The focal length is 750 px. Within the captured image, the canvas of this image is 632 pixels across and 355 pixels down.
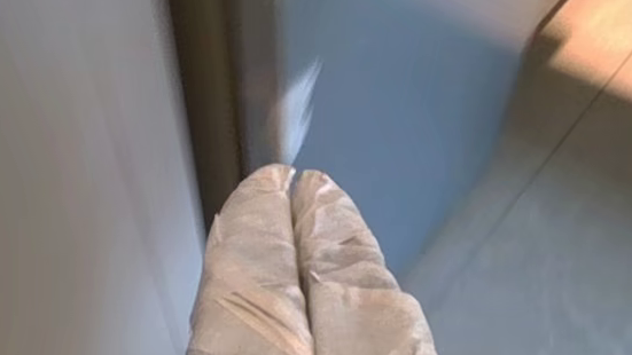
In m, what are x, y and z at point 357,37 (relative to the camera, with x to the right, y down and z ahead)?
(0.031, -0.122, 0.677)

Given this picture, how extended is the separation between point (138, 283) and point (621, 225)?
38.08 inches

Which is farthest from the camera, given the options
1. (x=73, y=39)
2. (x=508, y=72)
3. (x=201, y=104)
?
(x=508, y=72)

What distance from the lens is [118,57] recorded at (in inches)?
21.60

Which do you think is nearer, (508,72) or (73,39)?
(73,39)

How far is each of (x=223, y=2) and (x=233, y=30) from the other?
2.5 cm

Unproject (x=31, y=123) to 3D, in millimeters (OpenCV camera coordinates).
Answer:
(-198, -39, 506)

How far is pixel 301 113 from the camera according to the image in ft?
2.172

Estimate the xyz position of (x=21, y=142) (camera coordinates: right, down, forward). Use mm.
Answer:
(-206, -25, 506)

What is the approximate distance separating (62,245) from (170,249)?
0.170m

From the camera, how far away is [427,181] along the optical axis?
1.140m

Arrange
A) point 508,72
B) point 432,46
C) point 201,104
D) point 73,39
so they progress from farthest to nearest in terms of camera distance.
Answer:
point 508,72, point 432,46, point 201,104, point 73,39

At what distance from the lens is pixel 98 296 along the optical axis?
694 millimetres

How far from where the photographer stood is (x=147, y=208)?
2.266 feet

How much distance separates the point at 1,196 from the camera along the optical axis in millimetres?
517

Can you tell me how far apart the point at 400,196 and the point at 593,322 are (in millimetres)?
460

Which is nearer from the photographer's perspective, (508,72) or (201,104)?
(201,104)

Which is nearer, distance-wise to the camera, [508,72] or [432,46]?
[432,46]

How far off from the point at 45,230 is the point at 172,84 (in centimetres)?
15.8

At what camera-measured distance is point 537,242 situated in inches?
54.06

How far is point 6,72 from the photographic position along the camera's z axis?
1.516 ft

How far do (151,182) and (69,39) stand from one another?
0.200 metres

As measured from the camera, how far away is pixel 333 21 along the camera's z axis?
2.046 feet
